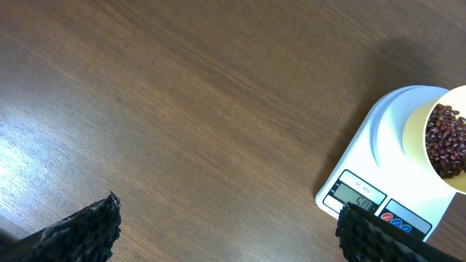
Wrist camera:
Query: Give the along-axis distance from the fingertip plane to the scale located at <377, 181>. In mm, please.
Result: 177
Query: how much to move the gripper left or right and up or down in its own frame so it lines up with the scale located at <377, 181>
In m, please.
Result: right 0.189 and down 0.122
